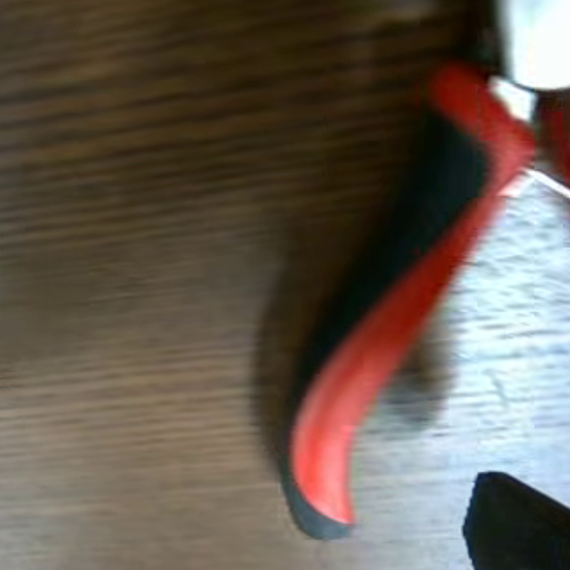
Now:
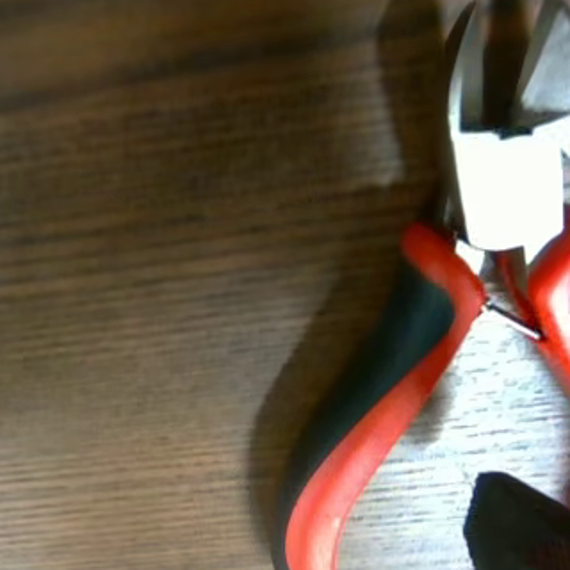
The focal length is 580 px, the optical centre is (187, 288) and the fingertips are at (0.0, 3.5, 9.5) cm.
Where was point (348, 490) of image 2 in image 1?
[362, 398]
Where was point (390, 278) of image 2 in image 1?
[413, 142]
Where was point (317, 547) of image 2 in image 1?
[329, 463]
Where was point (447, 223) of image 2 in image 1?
[486, 60]
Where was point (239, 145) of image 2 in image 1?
out of view
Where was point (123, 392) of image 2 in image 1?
[110, 286]
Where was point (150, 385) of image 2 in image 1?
[139, 277]
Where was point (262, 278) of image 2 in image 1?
[264, 146]
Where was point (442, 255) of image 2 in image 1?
[477, 104]
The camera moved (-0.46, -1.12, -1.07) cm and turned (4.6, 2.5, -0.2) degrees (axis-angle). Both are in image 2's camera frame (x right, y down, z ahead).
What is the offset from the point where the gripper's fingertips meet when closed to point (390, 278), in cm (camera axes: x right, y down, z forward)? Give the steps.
In image 1: (413, 142)
Lens distortion: small
Corrected for the turn = (413, 142) rotated by (-4.6, -2.5, 0.2) degrees = (381, 193)
Disparity in y = 193 − 278 = -85 px
Pixels from centre = 193 − 288 = -95 px
Depth = (focal length × move down − pixels from centre × move ahead) ÷ disparity = (580 × (-1.12) − (-95) × (-1.07)) ÷ (-85) = (-649.6 − 101.65) ÷ (-85) = -751.25 ÷ (-85) = 8.8 cm
Right of the camera = (x − centre x) × depth ÷ focal length = (390 − 187) × 8.8 ÷ 580 = 3.1 cm
Down from the camera = (y − centre y) × depth ÷ focal length = (278 − 288) × 8.8 ÷ 580 = -0.2 cm
Offset = (right, down, depth) − fingertips = (3.1, -0.2, 8.8) − (0.0, 3.5, 9.5) = (3.1, -3.7, -0.7) cm
Between the fingers? no
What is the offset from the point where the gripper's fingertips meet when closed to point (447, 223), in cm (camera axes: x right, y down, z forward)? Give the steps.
In image 1: (486, 60)
Lens distortion: small
Corrected for the turn = (486, 60) rotated by (-4.6, -2.5, 0.2) degrees = (448, 117)
Disparity in y = 117 − 223 = -106 px
Pixels from centre = 117 − 288 = -171 px
Depth = (focal length × move down − pixels from centre × move ahead) ÷ disparity = (580 × (-1.12) − (-171) × (-1.07)) ÷ (-106) = (-649.6 − 182.97) ÷ (-106) = -832.57 ÷ (-106) = 7.9 cm
Right of the camera = (x − centre x) × depth ÷ focal length = (447 − 187) × 7.9 ÷ 580 = 3.5 cm
Down from the camera = (y − centre y) × depth ÷ focal length = (223 − 288) × 7.9 ÷ 580 = -0.9 cm
Offset = (right, down, depth) − fingertips = (3.5, -0.9, 7.9) − (0.0, 3.5, 9.5) = (3.5, -4.4, -1.6) cm
Between the fingers? no
